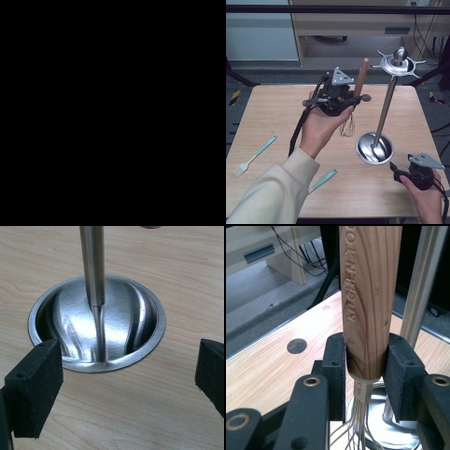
deeper object, the surface at (423, 351) vs the wooden handle near (370, 296): surface at (423, 351)
the surface at (265, 400) depth (centimeters): 40.8
the surface at (445, 400) distance to camera (centimeters): 5.9
the surface at (305, 384) camera depth (centimeters): 6.9
